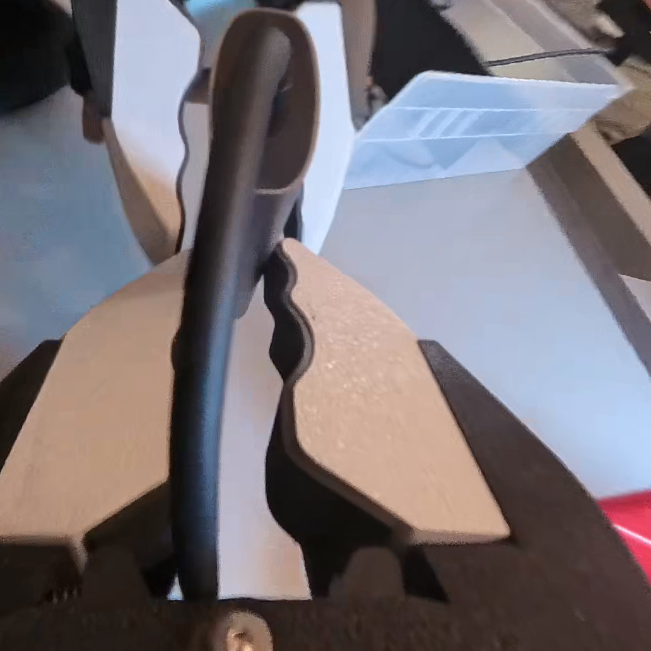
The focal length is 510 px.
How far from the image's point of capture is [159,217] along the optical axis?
15.5 centimetres

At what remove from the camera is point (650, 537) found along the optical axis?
0.190 meters

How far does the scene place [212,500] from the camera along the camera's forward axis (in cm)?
6.5

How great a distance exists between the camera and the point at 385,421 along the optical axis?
0.271 feet

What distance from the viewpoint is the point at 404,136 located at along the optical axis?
0.327 meters

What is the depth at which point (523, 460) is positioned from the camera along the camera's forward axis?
0.080 meters

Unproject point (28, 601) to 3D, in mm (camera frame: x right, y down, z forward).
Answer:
(-33, 30, 54)

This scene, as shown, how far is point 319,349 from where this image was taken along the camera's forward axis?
9.4cm

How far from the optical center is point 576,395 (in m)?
0.362

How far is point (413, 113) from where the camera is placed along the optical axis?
11.86 inches
